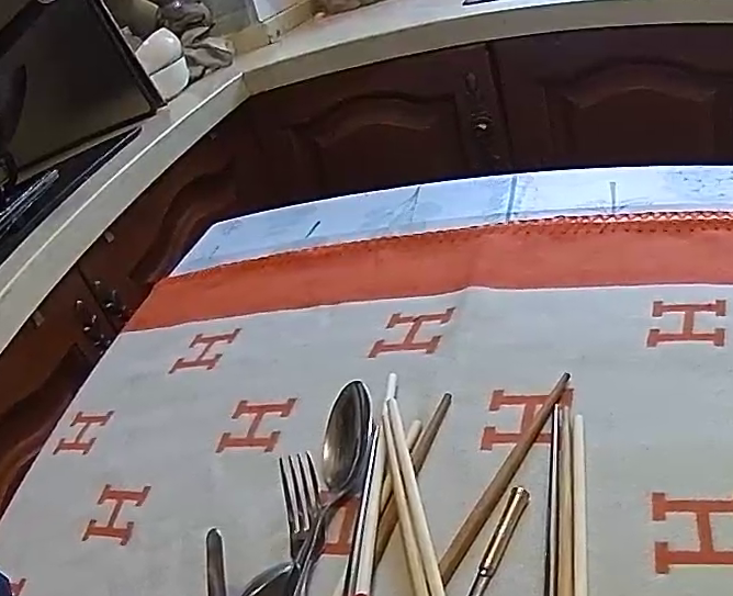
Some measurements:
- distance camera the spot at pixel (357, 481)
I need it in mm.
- 344 mm.
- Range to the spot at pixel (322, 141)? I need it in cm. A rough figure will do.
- 97 cm.
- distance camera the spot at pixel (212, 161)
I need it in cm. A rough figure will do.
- 89 cm.
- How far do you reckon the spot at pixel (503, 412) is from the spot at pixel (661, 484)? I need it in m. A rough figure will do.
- 0.10 m.
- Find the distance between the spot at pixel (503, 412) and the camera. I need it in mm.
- 353 mm.
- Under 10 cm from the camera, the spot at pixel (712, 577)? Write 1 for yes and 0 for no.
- 0
